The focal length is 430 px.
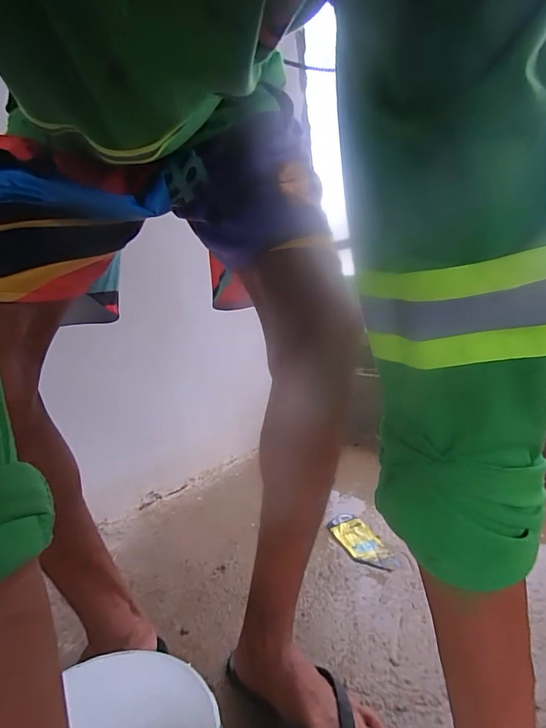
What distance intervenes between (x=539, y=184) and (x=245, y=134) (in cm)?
35.9

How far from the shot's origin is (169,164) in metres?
0.468

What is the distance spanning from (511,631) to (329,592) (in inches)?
20.61

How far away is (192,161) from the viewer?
0.468 meters

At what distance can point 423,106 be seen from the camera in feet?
0.632

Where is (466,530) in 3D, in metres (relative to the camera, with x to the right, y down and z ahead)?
(0.098, 0.084, 0.215)

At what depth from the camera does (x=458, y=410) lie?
210mm

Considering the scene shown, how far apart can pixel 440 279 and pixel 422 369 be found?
48 millimetres

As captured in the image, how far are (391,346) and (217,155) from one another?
0.345m

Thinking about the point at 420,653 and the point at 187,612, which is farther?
the point at 187,612

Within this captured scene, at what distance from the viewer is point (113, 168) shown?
1.602 feet

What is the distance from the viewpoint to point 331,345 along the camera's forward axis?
0.474 meters

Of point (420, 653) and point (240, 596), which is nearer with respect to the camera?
point (420, 653)

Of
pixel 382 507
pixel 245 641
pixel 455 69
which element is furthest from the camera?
pixel 245 641

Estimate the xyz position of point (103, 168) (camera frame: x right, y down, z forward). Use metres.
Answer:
(-0.193, -0.222, 0.484)

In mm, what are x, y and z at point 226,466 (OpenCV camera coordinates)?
(-127, 277, 1153)

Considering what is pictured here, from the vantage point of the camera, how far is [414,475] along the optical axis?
234mm

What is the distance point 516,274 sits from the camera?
0.189 meters

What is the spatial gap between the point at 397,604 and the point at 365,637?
85 millimetres

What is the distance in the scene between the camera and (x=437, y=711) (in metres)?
0.501

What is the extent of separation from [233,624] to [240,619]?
1.6 cm

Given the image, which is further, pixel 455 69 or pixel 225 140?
pixel 225 140

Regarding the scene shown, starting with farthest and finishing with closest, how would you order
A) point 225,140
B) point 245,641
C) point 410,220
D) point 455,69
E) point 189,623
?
point 189,623 > point 245,641 > point 225,140 > point 410,220 > point 455,69
